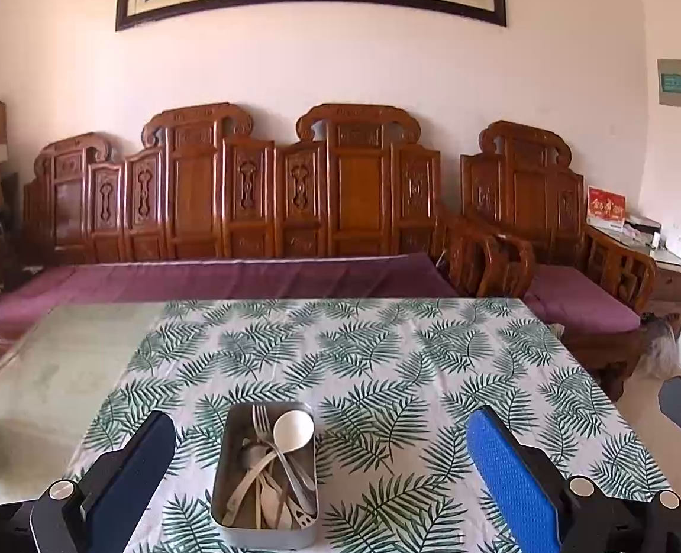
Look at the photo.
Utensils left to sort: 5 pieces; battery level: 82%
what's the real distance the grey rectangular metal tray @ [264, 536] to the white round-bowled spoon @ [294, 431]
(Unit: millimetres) 170 millimeters
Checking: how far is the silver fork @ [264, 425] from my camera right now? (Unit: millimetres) 478 millimeters
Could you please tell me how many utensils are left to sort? 5 pieces
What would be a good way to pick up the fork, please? Grip it gently by the handle.
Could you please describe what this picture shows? A grey tray of utensils sits on a table with a leaf-patterned cloth, between two gripper fingers, with carved wooden seating behind it.
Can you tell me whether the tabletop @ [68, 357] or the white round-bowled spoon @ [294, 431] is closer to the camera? The white round-bowled spoon
